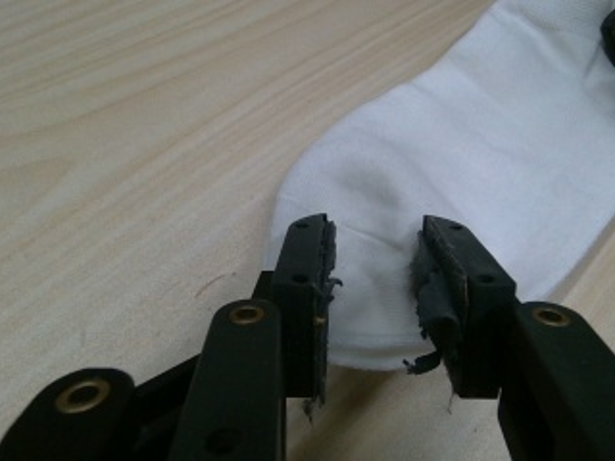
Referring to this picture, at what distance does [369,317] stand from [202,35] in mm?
127

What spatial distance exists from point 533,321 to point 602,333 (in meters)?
0.071

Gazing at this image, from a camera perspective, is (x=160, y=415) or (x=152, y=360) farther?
(x=152, y=360)

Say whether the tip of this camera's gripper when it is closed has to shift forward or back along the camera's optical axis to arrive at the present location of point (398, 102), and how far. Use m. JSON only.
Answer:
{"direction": "forward", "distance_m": 0.025}

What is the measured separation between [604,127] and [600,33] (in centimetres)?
4.7

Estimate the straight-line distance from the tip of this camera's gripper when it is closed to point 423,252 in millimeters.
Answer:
21

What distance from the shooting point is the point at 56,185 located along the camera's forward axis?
0.417 ft

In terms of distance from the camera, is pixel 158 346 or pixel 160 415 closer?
pixel 160 415

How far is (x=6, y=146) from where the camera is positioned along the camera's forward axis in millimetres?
132

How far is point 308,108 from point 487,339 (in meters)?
0.103

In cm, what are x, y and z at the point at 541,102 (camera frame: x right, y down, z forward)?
(8.8, -4.8, 15.0)

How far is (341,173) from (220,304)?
1.89 inches

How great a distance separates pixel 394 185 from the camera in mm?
112

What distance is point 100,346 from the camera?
0.107 metres

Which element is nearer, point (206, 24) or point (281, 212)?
point (281, 212)

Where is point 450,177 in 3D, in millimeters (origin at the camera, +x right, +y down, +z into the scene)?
(43, -16, 121)

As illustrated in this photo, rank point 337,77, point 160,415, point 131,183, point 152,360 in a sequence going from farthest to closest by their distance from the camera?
point 337,77 → point 131,183 → point 152,360 → point 160,415

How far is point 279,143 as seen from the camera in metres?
0.139

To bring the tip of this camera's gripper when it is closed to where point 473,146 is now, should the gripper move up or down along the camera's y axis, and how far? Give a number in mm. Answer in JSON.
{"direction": "up", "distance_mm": 35}

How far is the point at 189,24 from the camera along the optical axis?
0.163m

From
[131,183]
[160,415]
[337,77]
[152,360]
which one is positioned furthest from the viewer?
[337,77]

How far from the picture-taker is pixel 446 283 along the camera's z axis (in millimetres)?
81

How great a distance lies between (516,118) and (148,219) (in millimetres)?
127

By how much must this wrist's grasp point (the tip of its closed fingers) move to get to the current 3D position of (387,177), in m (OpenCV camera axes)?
(0.003, -0.022, 0.001)

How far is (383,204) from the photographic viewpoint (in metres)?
0.110

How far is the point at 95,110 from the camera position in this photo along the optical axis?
141 millimetres

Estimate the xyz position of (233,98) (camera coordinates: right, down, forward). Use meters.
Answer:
(-0.025, -0.046, 0.147)
